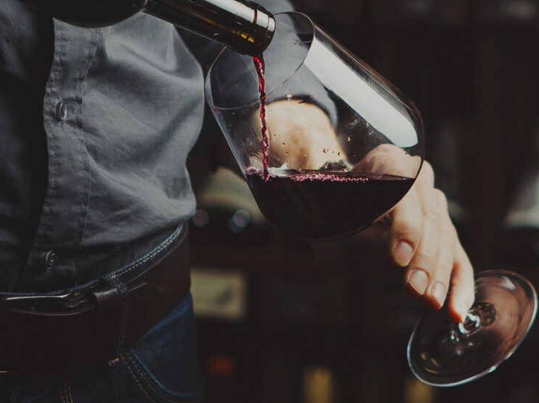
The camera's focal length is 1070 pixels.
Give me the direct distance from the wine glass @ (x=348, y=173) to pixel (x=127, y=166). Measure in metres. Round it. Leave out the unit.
0.15

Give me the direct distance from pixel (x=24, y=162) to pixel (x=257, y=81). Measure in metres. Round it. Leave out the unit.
0.14

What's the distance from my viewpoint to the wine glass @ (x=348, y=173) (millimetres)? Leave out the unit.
579

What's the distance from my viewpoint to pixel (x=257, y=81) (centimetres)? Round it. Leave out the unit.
58

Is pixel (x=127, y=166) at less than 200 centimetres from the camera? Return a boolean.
true

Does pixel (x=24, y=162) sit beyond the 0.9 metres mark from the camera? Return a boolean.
false

